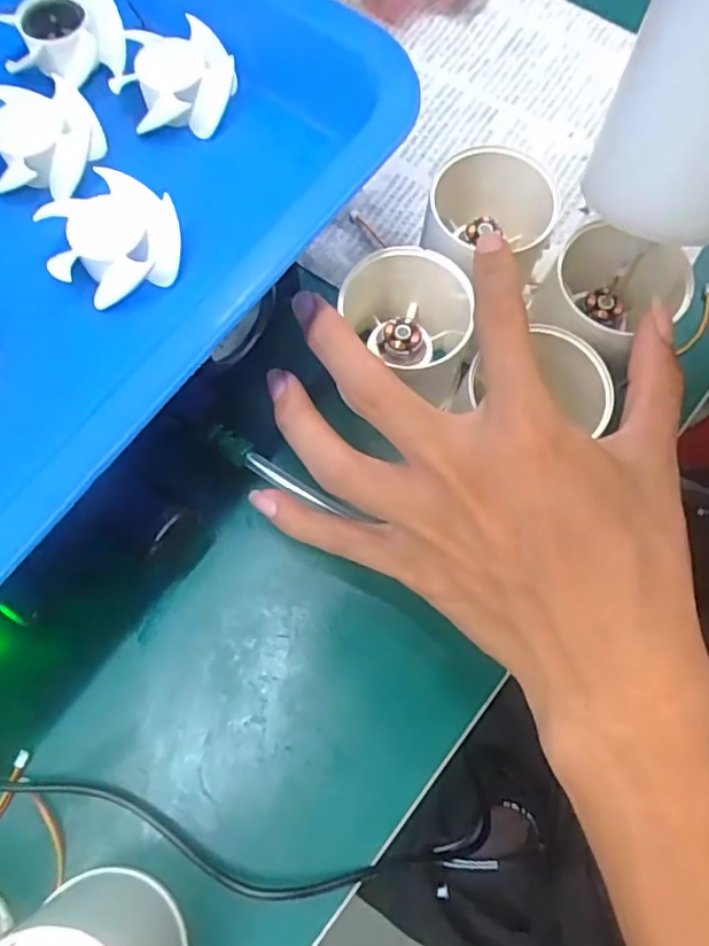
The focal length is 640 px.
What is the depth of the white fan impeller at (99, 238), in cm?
21.3
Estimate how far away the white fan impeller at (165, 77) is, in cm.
23.4
